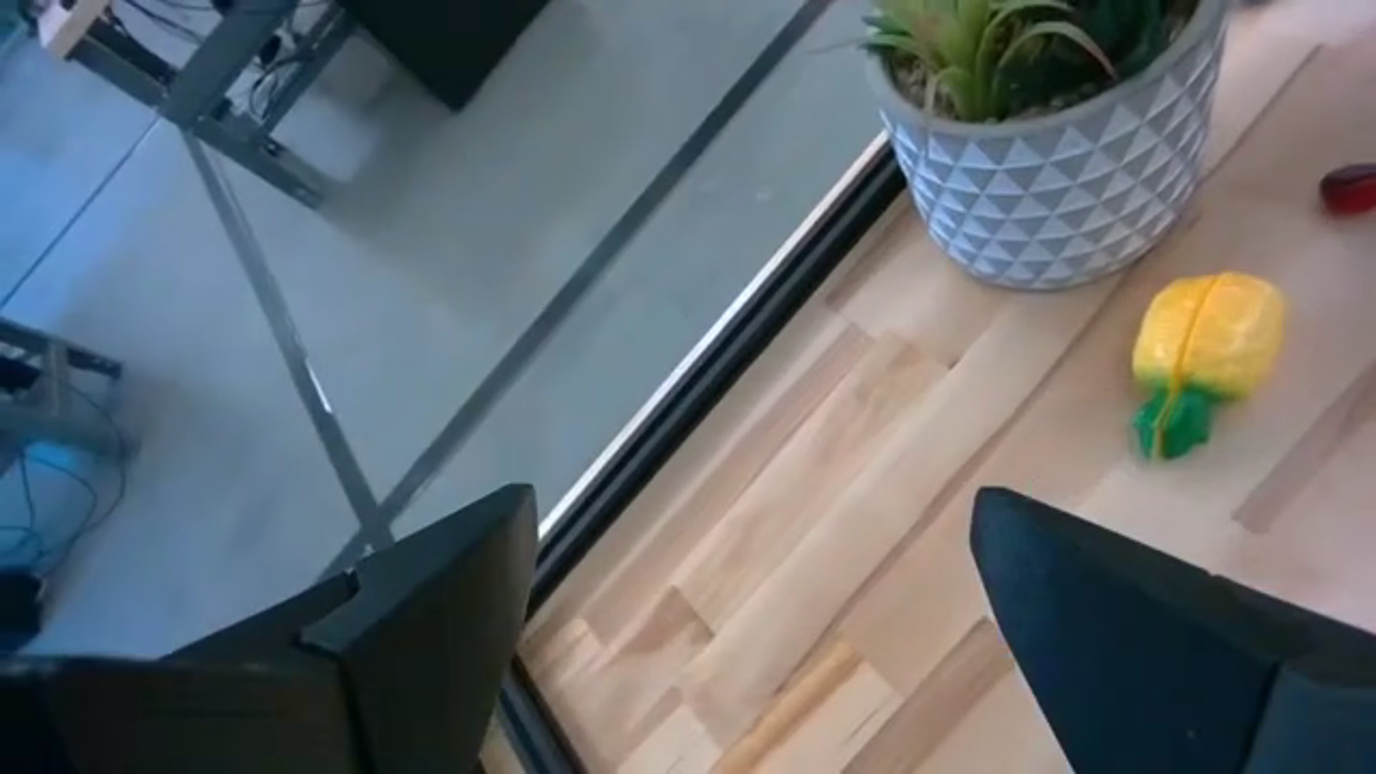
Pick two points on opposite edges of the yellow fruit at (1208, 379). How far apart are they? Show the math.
True size ≈ 6.5 cm
Edge pixels: (1208, 276), (1208, 435)
Size in the image = 435 - 276 = 159 px
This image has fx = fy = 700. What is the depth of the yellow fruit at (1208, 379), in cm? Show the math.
Distance = focal length * true size / size in the image = 700 * 6.5 / 159 = 28.6 cm
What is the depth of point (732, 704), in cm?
35.2
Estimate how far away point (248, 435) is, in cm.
230.3
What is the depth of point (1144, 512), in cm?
29.7
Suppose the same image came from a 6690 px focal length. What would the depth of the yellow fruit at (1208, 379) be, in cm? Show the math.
Distance = focal length * true size / size in the image = 6690 * 6.5 / 159 = 273.5 cm
